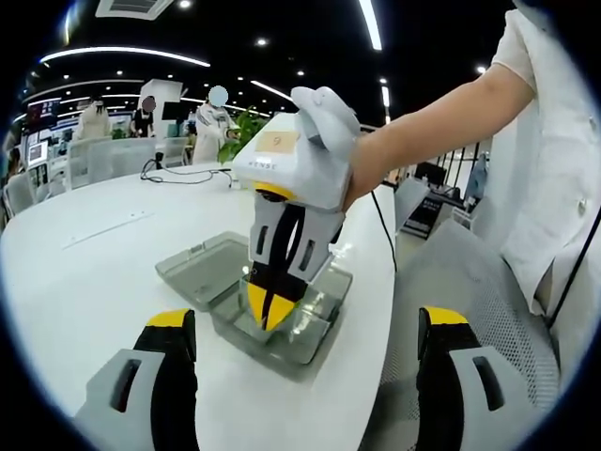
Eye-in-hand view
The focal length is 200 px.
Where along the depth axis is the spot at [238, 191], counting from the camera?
Roughly 69.8 centimeters.

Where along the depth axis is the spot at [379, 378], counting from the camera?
Roughly 15.7 centimeters.

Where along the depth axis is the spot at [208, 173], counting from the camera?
Roughly 89.9 centimeters.

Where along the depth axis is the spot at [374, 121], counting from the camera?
Roughly 479.2 centimeters.

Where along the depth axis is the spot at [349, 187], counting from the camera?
Roughly 16.3 centimeters.

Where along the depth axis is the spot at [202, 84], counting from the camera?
Roughly 389.9 centimeters.

